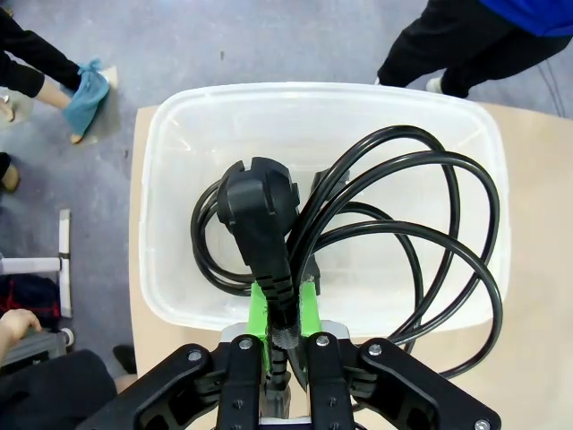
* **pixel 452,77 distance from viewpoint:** 1.035 metres
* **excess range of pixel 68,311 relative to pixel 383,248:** 0.891 metres
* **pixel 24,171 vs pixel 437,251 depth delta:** 0.994 metres
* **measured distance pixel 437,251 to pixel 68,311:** 1.556 metres
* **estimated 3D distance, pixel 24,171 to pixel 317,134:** 1.789 metres
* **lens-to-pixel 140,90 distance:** 1.355 metres
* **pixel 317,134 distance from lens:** 0.339 metres
